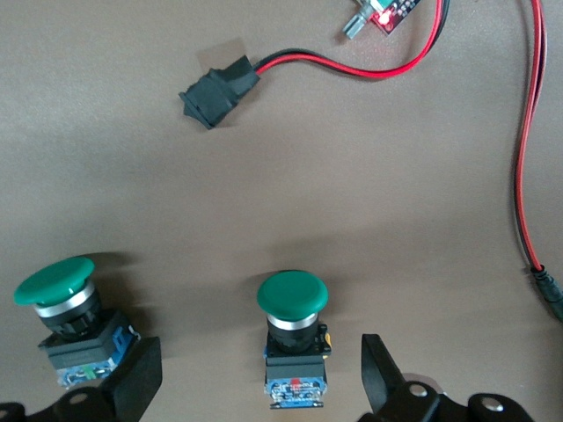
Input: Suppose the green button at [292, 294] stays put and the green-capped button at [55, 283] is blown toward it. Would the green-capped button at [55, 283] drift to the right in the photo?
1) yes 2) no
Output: 1
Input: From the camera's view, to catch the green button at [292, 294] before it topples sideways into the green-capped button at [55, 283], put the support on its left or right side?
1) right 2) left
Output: 2
